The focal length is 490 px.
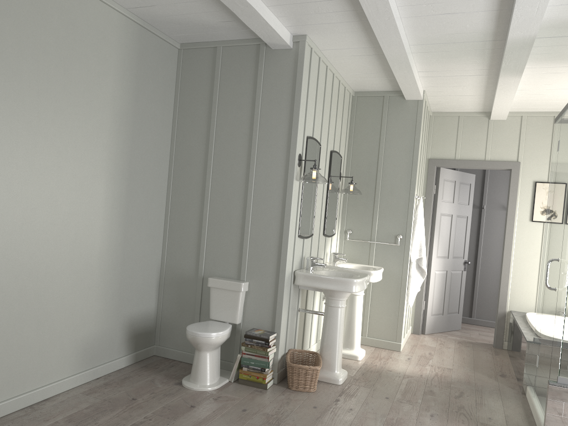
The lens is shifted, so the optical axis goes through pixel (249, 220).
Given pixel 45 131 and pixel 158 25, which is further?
pixel 158 25

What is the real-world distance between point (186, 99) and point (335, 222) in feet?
6.61

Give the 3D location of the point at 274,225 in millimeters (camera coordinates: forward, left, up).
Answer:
(3954, -198, -39)

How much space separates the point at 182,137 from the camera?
432 centimetres

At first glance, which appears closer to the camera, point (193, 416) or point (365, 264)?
point (193, 416)

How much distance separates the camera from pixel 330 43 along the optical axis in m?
4.01

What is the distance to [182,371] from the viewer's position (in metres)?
4.02

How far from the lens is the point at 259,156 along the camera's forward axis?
402 cm

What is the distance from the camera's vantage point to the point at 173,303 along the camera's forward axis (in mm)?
4326

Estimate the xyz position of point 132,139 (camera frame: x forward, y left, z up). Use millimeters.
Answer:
(3863, 924, 640)

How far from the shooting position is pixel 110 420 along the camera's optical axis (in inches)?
119

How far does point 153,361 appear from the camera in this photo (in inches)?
166

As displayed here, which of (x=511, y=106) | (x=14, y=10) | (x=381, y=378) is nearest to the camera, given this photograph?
(x=14, y=10)

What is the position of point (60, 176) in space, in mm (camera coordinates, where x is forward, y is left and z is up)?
(3219, 1244, 293)

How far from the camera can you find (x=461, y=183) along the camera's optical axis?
6.39 meters

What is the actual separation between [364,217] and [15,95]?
373 centimetres

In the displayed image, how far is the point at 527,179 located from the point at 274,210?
3.49 meters

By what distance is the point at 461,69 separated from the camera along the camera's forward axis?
4.39 meters

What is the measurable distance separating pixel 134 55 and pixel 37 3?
94cm

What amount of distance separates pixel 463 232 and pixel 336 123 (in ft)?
9.07

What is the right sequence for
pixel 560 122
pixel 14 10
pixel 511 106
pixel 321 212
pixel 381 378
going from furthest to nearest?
pixel 511 106
pixel 321 212
pixel 381 378
pixel 560 122
pixel 14 10

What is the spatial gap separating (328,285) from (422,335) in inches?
111

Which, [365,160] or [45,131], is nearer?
[45,131]
